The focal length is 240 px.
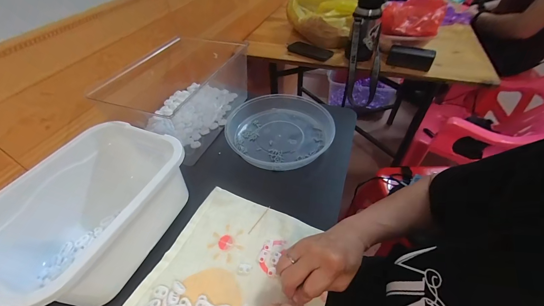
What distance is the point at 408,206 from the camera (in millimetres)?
383

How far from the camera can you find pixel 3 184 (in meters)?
0.375

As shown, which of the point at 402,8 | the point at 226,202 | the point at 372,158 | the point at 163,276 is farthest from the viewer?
the point at 372,158

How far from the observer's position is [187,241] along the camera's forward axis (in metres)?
0.382

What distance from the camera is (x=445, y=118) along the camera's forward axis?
4.310 ft

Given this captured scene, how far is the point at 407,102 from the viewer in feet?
5.465

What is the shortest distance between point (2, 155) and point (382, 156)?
1632mm

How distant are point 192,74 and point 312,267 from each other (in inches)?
26.21

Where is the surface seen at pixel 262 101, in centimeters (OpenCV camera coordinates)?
(-2.3, -13.3, 60.7)

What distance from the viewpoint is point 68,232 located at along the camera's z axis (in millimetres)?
394

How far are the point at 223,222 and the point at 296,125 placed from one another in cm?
29.4

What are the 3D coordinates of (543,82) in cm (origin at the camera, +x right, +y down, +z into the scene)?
(116.3, -30.3, 102.2)

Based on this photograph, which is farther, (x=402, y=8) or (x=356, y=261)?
(x=402, y=8)

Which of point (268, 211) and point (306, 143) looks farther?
point (306, 143)

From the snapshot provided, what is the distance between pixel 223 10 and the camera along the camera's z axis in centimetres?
92.7

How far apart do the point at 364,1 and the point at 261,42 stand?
416 millimetres

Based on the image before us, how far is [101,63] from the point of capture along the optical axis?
47.8cm

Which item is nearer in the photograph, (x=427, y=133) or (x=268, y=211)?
(x=268, y=211)

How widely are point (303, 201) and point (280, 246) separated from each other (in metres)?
0.138

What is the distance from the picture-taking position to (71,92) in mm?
434

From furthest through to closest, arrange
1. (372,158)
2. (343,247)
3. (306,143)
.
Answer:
(372,158) → (306,143) → (343,247)

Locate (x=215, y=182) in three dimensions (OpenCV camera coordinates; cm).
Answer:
(-11.3, 6.0, 48.1)

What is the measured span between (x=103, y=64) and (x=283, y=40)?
71.5 cm
